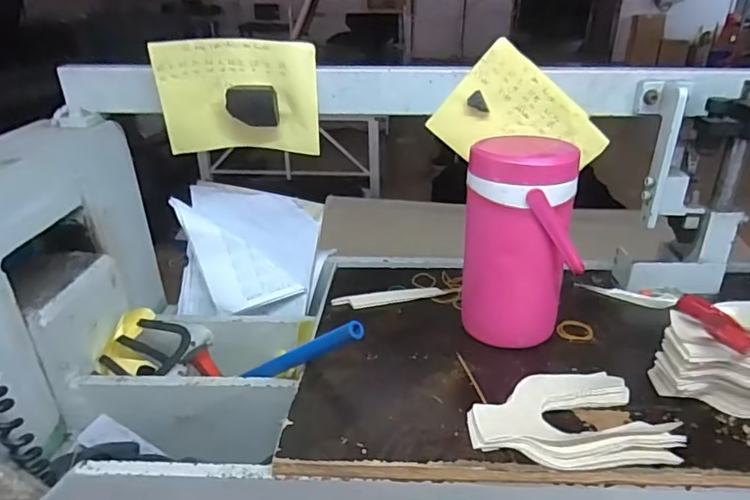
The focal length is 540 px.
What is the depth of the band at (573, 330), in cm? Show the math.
Endpoints: (556, 330), (594, 332)
Real size ~ 4.8 cm
Size in the image = sqrt((594 - 556)**2 + (332 - 330)**2) = 38 px
Depth = focal length * real size / size in the image = 540 * 4.8 / 38 = 68.2 cm
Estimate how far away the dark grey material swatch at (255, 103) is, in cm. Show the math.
Endpoints: (225, 106), (278, 106)
Real size ~ 7.2 cm
Size in the image = 278 - 225 = 53 px
Depth = focal length * real size / size in the image = 540 * 7.2 / 53 = 73.4 cm
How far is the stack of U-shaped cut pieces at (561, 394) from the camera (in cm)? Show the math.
Endpoints: (467, 431), (680, 423)
Real size ~ 20.8 cm
Size in the image = sqrt((680 - 467)**2 + (431 - 423)**2) = 213 px
Depth = focal length * real size / size in the image = 540 * 20.8 / 213 = 52.7 cm
